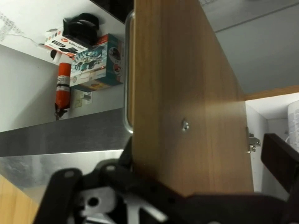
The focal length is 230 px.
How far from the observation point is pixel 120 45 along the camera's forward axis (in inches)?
49.84

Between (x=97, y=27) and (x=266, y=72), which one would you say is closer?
(x=266, y=72)

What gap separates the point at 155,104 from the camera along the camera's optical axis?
12.6cm

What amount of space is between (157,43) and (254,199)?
0.095m

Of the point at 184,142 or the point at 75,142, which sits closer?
the point at 184,142

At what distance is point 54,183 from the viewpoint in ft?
0.334

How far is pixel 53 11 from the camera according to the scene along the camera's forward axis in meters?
1.057

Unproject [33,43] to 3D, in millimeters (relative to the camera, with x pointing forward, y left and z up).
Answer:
(1334, 667, 395)

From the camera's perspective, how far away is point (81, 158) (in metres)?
0.482

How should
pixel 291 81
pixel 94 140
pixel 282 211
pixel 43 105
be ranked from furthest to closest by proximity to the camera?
pixel 43 105 > pixel 291 81 > pixel 94 140 > pixel 282 211

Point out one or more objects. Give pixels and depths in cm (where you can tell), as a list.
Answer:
- white-lined wooden cabinet (295, 89): 49.9 cm
- small metal screw (185, 125): 15.8 cm
- metal hinge (252, 144)
- slim silver metal handle (126, 77)

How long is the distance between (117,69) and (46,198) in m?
1.168

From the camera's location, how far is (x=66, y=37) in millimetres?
1158

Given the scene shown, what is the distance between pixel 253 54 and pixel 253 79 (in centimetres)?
10.4

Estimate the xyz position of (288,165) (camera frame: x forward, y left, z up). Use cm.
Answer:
(12.6, -7.8, -3.0)

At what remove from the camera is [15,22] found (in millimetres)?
1145

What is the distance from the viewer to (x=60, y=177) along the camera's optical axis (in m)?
0.106

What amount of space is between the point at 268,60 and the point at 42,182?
895mm
